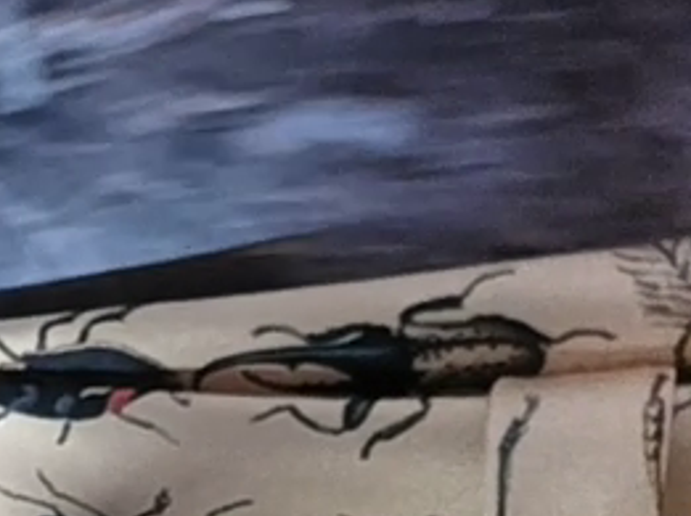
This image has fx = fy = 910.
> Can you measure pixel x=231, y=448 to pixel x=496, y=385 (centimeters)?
Roughly 2.6 cm in a straight line.
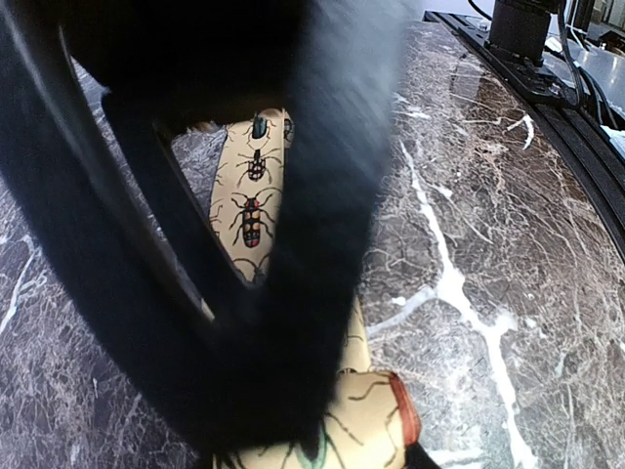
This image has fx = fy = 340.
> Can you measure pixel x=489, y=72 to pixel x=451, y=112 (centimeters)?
Roughly 11.6 cm in a straight line.
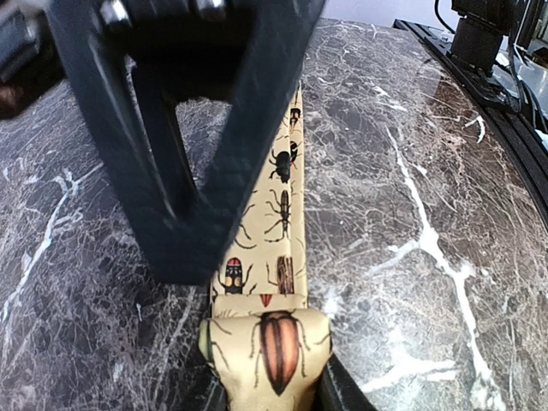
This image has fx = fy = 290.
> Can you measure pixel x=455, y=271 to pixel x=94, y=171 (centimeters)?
Roughly 22.5 cm in a straight line.
